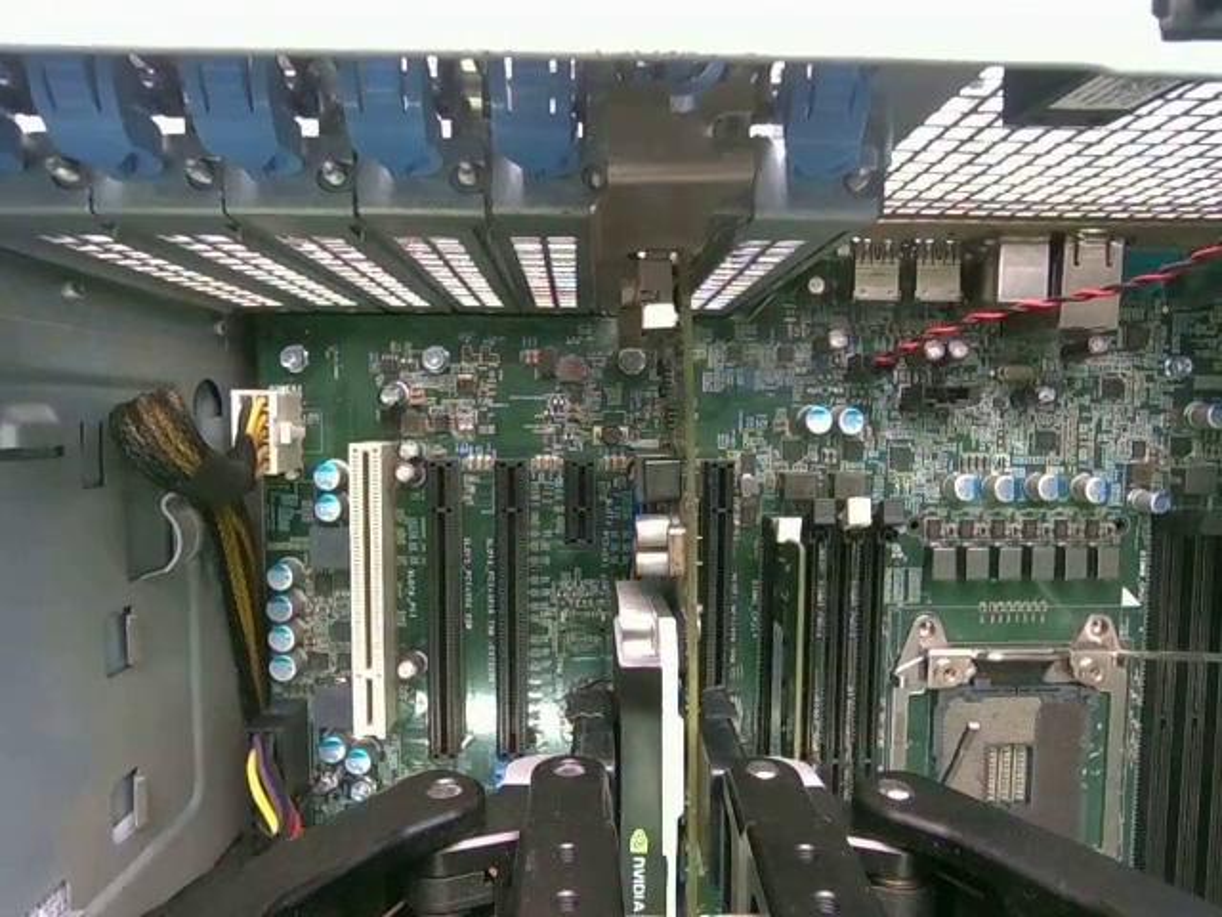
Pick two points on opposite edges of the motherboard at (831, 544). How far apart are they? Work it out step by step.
Real span ~ 27.4 cm
Edges: (266, 517), (1149, 560)
Span in the image = sqrt((1149 - 266)**2 + (560 - 517)**2) = 884 px
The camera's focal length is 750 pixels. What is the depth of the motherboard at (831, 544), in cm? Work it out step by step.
Distance from the camera = focal length * real span / span in the image = 750 * 27.4 / 884 = 23.2 cm
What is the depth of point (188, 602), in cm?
19.6
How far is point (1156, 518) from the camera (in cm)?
23.3
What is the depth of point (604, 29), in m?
0.07
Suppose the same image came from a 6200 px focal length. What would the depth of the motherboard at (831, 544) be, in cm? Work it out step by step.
Distance from the camera = focal length * real span / span in the image = 6200 * 27.4 / 884 = 192.2 cm
